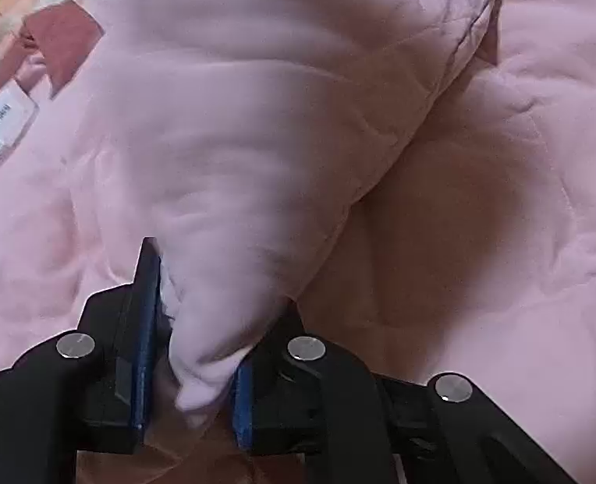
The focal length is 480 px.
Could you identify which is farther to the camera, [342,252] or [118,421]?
[342,252]

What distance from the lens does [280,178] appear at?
0.330 ft

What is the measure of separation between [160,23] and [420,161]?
0.10 metres

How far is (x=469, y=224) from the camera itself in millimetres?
154

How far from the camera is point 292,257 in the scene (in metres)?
0.10

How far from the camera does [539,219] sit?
144 millimetres

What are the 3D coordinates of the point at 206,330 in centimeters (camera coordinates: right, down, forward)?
(-1.6, 1.6, 8.5)

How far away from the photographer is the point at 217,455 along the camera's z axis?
5.55 inches

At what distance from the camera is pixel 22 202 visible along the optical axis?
0.16 m

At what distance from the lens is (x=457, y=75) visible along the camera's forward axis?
0.578 ft

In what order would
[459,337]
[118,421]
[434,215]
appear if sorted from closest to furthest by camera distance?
[118,421], [459,337], [434,215]

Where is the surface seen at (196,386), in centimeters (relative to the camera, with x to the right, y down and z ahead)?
(-1.7, 2.7, 8.5)

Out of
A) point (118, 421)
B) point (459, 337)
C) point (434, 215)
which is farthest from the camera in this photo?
point (434, 215)

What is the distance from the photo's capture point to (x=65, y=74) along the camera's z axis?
0.26 meters

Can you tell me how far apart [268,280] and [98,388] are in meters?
0.04

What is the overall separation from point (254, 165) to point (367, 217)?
7.5 cm

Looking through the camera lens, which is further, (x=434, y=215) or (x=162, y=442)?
(x=434, y=215)

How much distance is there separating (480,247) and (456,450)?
95 mm

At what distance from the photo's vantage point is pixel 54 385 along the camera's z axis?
0.07 metres

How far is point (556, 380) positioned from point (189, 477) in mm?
114

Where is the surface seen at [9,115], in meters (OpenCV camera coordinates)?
(-0.207, -0.086, 0.293)

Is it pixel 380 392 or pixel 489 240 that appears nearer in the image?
pixel 380 392

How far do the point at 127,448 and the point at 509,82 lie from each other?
17.3cm
